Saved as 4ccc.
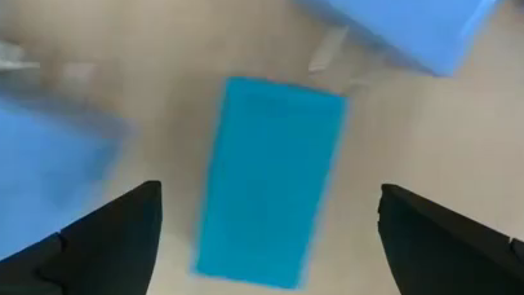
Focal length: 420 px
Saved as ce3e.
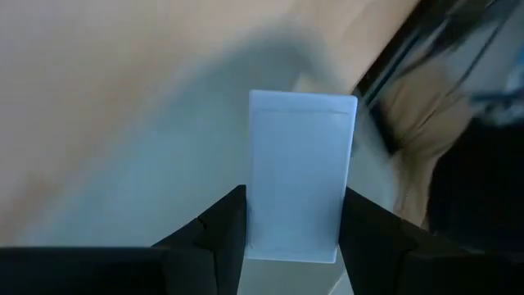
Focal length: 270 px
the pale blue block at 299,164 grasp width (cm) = 3.2
